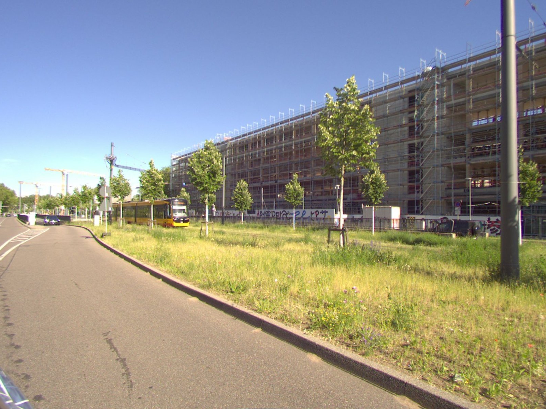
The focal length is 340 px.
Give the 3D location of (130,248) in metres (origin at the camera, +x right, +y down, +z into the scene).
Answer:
(-5.68, 1.70, 13.37)

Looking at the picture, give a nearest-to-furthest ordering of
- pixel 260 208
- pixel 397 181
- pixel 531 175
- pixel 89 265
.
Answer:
pixel 89 265, pixel 531 175, pixel 397 181, pixel 260 208

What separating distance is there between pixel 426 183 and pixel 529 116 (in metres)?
13.3

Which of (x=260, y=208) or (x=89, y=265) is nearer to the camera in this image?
(x=89, y=265)

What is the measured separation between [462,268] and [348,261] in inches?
150

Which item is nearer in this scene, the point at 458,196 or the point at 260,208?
the point at 458,196

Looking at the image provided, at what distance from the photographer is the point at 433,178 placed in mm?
45519

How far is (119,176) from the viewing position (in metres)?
35.5

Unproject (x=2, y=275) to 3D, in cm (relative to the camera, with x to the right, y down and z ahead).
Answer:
(-674, 171, 831)

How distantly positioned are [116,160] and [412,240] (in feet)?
110

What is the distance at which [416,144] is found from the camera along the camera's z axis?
1911 inches

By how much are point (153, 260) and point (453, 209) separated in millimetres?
44357

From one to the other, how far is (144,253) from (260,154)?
2648 inches

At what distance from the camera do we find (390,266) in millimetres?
9986

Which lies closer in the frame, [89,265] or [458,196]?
[89,265]

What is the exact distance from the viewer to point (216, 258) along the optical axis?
10.8 m

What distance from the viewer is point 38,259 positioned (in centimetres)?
1163

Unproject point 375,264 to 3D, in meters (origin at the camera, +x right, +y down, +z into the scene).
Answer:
(2.92, 1.67, 9.84)

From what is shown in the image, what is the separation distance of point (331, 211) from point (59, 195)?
200ft

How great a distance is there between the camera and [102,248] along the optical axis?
14896 millimetres

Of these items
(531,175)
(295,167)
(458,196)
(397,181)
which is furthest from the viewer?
(295,167)

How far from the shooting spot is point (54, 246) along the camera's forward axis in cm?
1654

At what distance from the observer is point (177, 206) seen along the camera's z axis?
3850 centimetres
